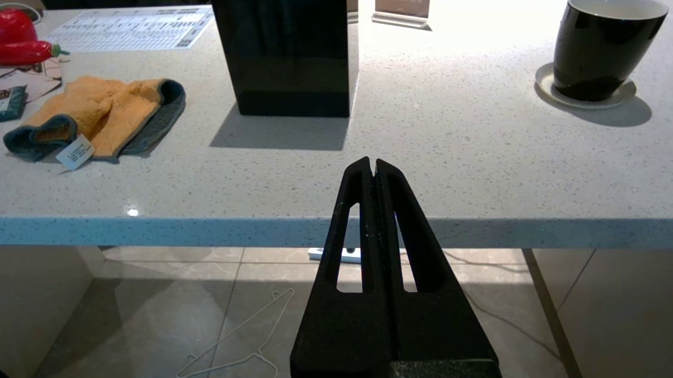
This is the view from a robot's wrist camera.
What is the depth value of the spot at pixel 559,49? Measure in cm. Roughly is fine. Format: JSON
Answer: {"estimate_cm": 45}
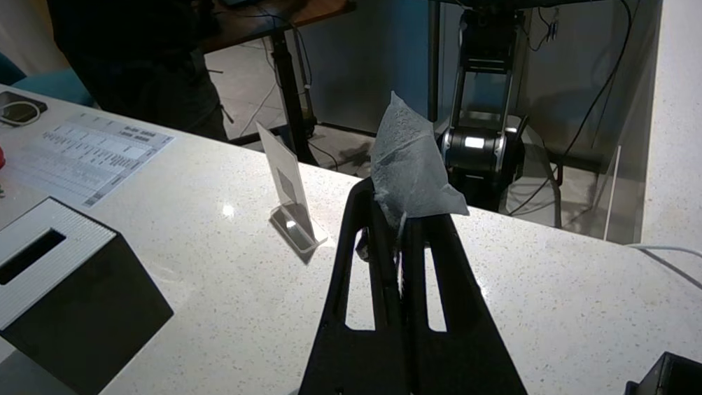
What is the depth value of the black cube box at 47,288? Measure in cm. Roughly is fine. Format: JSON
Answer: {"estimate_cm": 43}
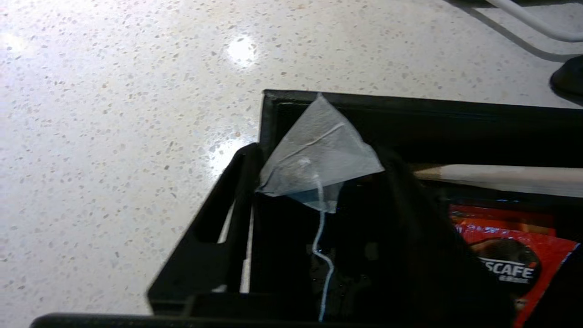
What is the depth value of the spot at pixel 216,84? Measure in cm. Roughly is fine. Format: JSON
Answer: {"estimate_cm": 23}
